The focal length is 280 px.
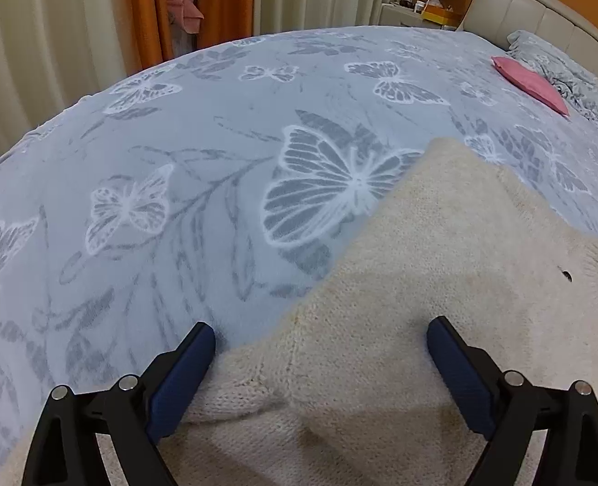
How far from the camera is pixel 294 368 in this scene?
0.319 feet

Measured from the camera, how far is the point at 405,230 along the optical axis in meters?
0.13

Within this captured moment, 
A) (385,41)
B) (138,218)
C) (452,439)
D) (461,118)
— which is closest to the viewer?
(452,439)

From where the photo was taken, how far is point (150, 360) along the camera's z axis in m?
0.10

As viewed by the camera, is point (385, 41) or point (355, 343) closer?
point (355, 343)

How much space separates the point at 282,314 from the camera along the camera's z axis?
12.2 centimetres

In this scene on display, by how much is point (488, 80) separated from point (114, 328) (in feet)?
2.13

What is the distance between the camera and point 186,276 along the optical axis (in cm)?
12.9

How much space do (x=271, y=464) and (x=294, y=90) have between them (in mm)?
279

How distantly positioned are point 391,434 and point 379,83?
32.1 centimetres

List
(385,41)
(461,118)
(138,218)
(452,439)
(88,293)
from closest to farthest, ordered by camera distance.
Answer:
(452,439) < (88,293) < (138,218) < (461,118) < (385,41)

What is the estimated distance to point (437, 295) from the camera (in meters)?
0.11

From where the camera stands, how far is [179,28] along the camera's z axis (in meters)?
0.73

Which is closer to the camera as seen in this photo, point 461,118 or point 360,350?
point 360,350

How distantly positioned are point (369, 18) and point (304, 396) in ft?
5.85

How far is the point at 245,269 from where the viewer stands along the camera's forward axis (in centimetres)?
13.4

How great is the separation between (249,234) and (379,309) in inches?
2.95

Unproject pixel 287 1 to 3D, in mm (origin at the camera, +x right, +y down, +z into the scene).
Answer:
(-73, -1014, 865)

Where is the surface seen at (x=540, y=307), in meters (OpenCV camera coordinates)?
(0.134, 0.037, 0.111)

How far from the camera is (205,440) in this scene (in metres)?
0.09

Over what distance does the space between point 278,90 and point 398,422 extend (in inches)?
10.57

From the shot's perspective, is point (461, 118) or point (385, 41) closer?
point (461, 118)

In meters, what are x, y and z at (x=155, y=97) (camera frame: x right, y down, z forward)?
(-0.147, -0.144, 0.229)
